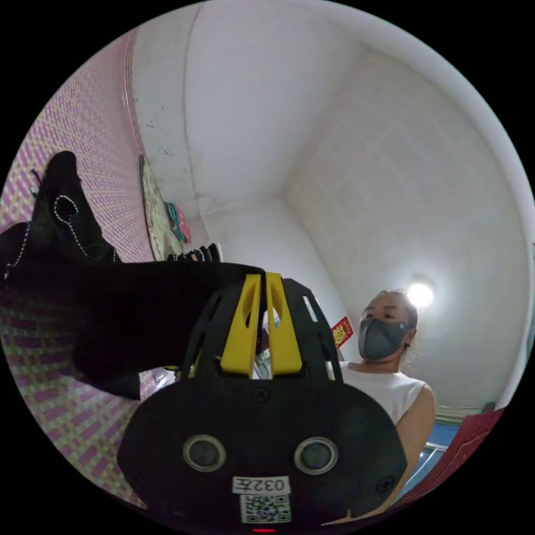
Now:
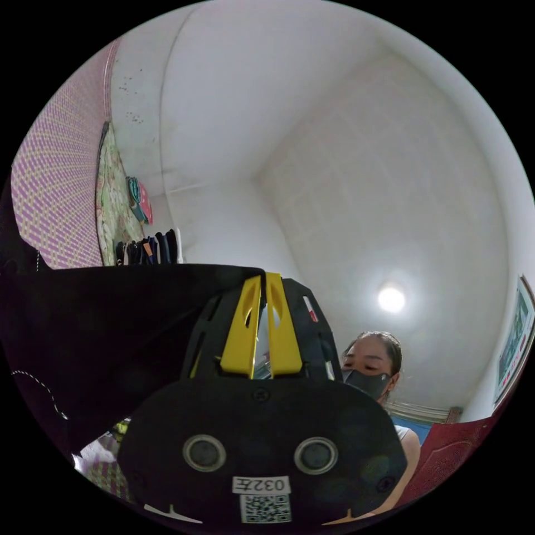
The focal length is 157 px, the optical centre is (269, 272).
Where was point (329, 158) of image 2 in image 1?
[343, 165]
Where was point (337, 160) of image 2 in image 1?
[351, 166]
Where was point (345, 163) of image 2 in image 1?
[359, 168]
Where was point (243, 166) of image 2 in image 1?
[267, 184]
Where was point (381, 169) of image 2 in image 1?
[391, 167]
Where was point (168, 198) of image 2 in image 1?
[202, 219]
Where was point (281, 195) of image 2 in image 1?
[305, 206]
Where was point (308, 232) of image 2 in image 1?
[335, 238]
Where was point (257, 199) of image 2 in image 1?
[284, 212]
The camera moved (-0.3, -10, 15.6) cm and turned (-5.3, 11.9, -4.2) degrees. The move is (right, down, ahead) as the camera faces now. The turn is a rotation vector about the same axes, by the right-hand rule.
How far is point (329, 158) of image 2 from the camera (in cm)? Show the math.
Same point in image 1: (343, 165)
Lens distortion: too large to triangulate
Depth by eye ≈ 164.9 cm
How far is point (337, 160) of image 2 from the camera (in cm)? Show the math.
Same point in image 1: (351, 166)
Lens distortion: too large to triangulate
Depth by eye ≈ 159.4 cm
